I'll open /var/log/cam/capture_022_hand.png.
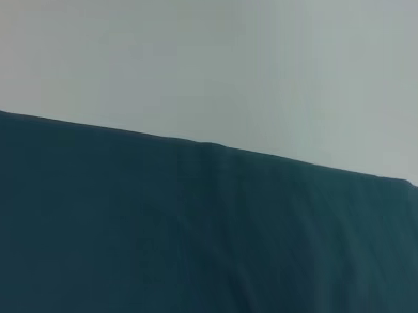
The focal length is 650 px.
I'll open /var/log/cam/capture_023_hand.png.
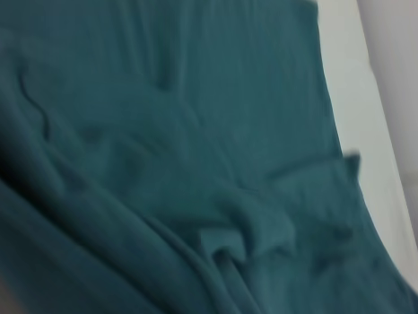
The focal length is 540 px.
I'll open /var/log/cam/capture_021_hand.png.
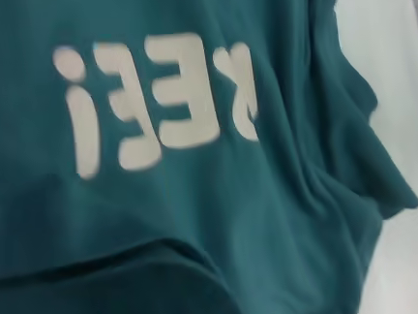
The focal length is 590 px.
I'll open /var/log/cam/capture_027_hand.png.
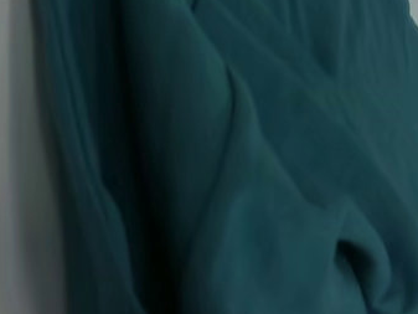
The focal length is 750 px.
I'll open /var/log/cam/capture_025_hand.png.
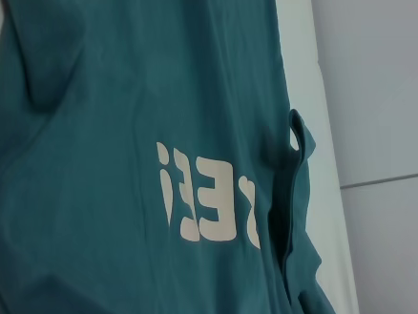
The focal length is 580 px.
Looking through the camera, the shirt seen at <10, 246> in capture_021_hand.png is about 18.5 centimetres away.
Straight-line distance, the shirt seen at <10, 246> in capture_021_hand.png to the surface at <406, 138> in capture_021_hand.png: 52.3 centimetres.
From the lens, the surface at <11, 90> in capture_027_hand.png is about 18.8 centimetres away.
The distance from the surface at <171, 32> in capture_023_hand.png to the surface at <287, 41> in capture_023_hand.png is 23.0 centimetres.
